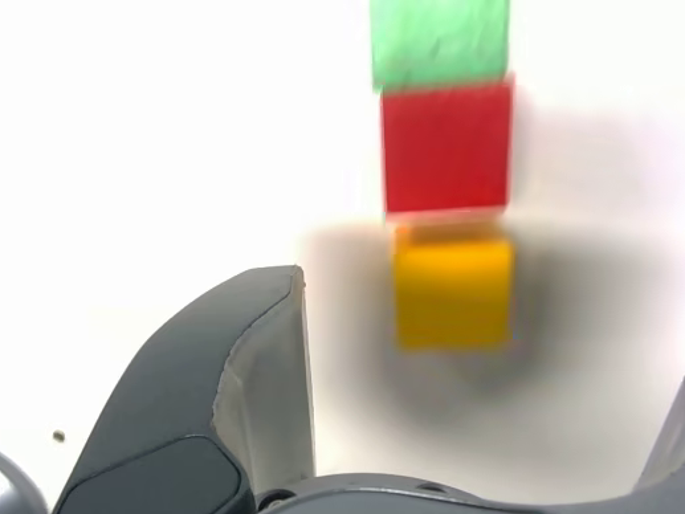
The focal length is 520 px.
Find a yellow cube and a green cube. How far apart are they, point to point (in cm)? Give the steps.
Yellow cube: pixel (452, 270), depth ≈ 18.5 cm
Green cube: pixel (428, 43), depth ≈ 15.3 cm
Gap across the image ≈ 6.7 cm
Depth gap = 18.5 − 15.3 = 3.2 cm
Straight-line distance = √(gap across the image² + depth gap²) = √(6.7² + 3.2²) = 7.4 cm
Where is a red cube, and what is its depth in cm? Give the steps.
Position in the image: (447, 135)
Edges: (383, 151), (508, 144)
Apparent size = √((508 − 383)² + (151 − 144)²) = 125 px
Physical size ≈ 3.9 cm
Depth = focal length × physical size / apparent size = 520 × 3.9 / 125 = 16.2 cm
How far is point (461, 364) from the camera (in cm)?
23.9
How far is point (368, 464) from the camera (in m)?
0.275
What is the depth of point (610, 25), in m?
0.173
